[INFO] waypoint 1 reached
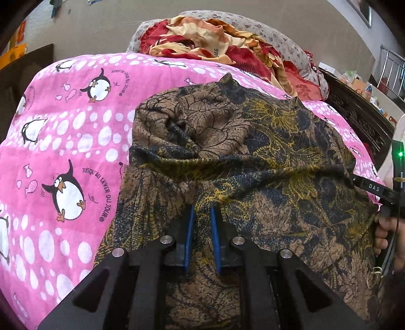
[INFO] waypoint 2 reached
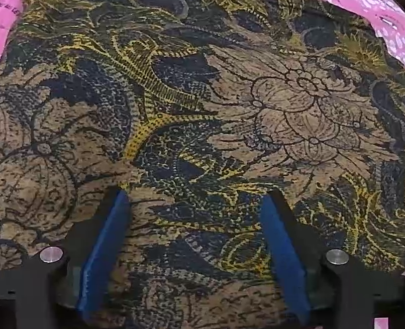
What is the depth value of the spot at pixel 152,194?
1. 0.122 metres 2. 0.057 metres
1
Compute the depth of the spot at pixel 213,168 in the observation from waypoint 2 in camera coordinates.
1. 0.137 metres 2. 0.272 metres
1
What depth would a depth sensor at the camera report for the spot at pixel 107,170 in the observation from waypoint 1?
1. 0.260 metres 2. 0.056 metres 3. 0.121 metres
3
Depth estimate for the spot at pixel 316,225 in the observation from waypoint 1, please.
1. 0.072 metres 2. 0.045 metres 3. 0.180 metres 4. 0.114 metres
4
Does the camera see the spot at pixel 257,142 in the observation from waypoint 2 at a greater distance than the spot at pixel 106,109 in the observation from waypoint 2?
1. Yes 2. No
1
